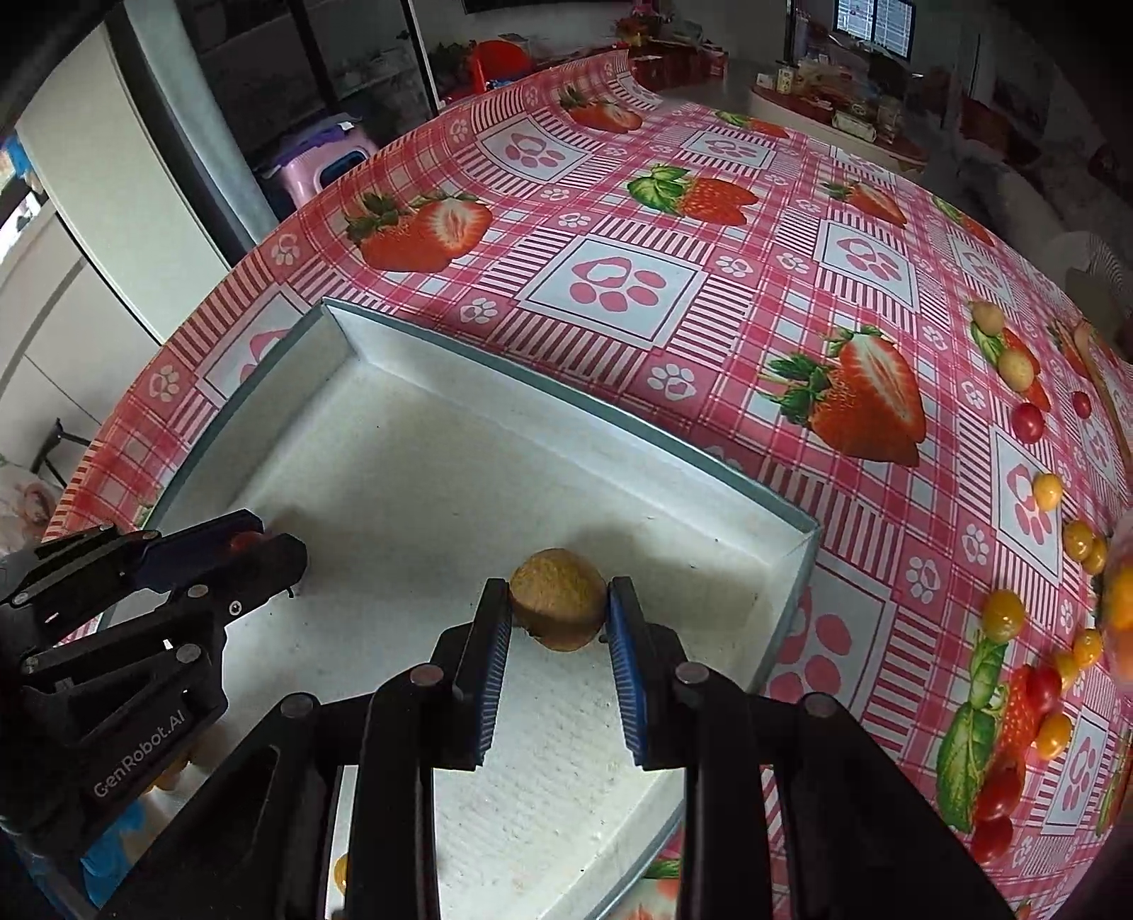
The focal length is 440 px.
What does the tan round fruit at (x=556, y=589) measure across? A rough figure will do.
27 millimeters
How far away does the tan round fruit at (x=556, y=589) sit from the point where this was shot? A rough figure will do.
109 millimeters
